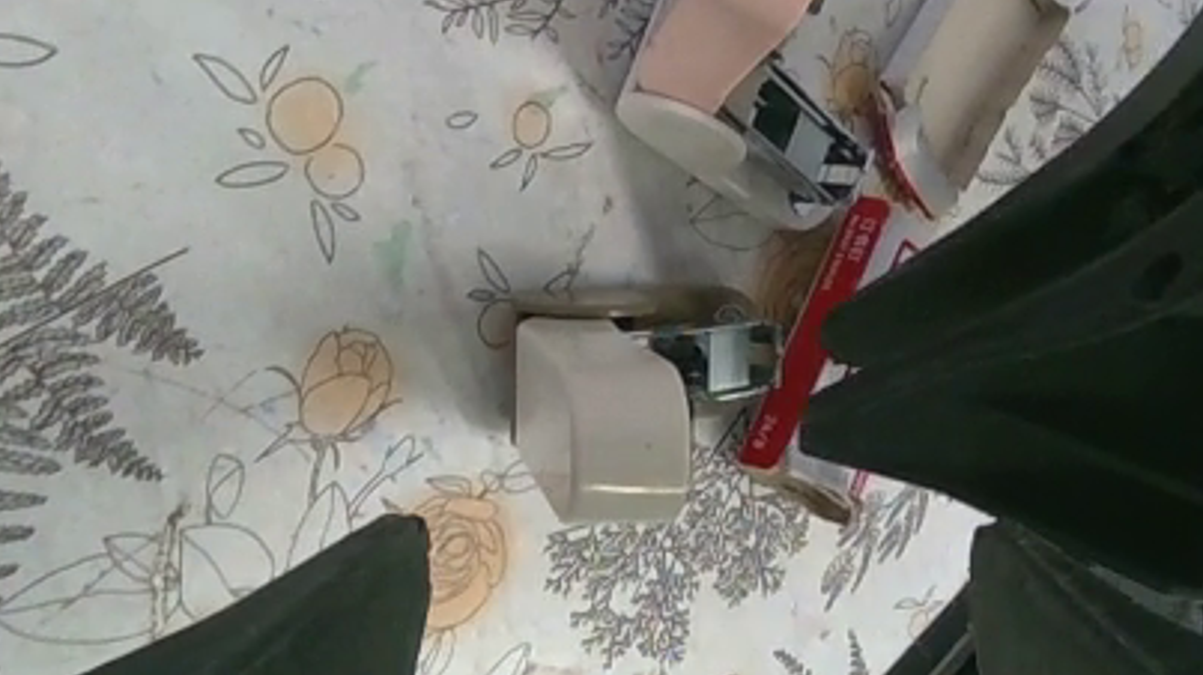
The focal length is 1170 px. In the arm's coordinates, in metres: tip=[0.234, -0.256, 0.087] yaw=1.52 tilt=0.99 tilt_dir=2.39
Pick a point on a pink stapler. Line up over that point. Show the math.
Pink stapler: at (708, 97)
Spot straight below the gripper: (651, 521)
Error right in the picture ≈ 0.045 m
Error up in the picture ≈ 0.058 m
Picture right, in the arm's axes = (cos(yaw), sin(yaw)) = (cos(1.52), sin(1.52)) = (0.051, 0.999)
Picture up, in the arm's axes = (-sin(yaw), cos(yaw)) = (-0.999, 0.051)
Move = error right × picture right + error up × picture up = 0.045 × (0.051, 0.999) + 0.058 × (-0.999, 0.051) = (-0.056, 0.048) m
Goal = tip + move = (0.234, -0.256) + (-0.056, 0.048) = (0.178, -0.208) m
Length of the move = √((-0.056)² + 0.048²) = 0.074 m
Lined up before the move (within 0.02 m)? 0.074 ≥ 0.02, so no
